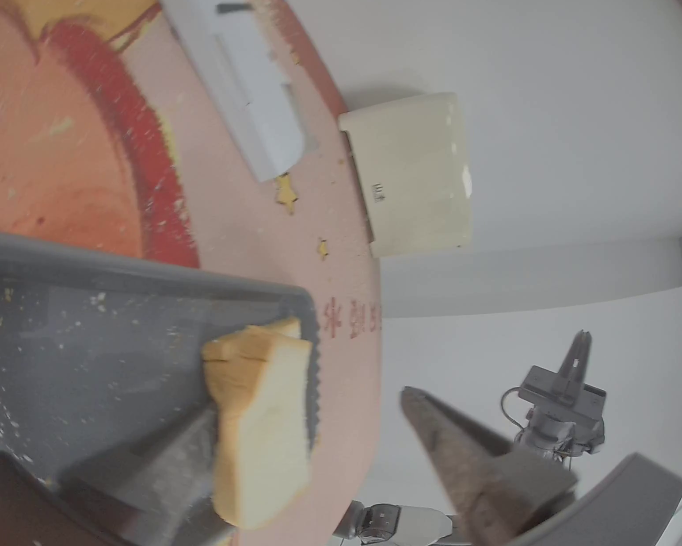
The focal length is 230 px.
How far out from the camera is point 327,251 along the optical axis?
0.24m

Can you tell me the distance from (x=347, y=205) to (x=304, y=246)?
0.12m

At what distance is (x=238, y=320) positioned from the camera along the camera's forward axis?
0.11 metres

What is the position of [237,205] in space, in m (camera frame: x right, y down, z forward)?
(-0.064, -0.043, 0.131)

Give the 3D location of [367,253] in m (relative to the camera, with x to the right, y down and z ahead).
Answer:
(0.043, -0.031, 0.367)

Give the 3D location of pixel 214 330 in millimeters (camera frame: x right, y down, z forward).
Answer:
(-60, 28, 97)

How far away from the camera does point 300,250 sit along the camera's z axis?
0.638 feet

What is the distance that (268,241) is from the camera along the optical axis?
0.16m

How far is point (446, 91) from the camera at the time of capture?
268 millimetres

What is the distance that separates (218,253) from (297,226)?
0.09 meters

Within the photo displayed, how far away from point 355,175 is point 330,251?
0.535 feet

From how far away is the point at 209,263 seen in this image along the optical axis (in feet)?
0.36

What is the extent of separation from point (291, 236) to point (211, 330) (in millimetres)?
107

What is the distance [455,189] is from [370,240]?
15.1 cm

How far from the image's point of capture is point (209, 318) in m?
0.10

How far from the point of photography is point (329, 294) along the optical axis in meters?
0.24

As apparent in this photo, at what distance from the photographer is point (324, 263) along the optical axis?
23.3 centimetres
